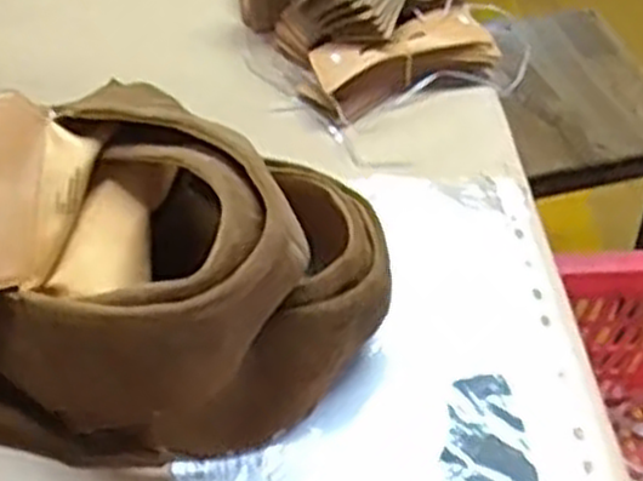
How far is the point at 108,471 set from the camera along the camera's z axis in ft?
1.588

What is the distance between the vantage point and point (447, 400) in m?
0.519

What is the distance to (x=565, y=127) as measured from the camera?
102.4 centimetres

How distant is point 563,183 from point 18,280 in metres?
0.686

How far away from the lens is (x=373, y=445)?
50.2 centimetres

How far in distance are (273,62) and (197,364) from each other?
1.079ft

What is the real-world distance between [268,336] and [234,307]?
6.0cm

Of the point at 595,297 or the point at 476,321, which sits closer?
the point at 476,321

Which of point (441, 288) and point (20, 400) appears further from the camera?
point (441, 288)

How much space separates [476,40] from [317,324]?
300mm

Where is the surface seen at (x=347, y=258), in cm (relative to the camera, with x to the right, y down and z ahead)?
(1.3, 0.9, 47.7)

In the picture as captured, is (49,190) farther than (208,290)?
Yes

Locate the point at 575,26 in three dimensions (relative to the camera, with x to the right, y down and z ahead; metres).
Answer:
(0.305, -0.258, 1.149)

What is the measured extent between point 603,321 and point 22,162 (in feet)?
1.499

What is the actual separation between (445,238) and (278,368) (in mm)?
168

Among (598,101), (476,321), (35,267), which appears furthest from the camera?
(598,101)

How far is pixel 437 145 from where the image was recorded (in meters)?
0.647

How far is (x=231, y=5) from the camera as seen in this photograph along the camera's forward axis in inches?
28.78

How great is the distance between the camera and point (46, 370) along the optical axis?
461 mm

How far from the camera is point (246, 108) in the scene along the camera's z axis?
655 mm

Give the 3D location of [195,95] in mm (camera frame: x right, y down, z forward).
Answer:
(-89, -103, 659)

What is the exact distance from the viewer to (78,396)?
466 millimetres

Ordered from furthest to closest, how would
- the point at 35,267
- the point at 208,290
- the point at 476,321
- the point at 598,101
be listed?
the point at 598,101, the point at 476,321, the point at 35,267, the point at 208,290
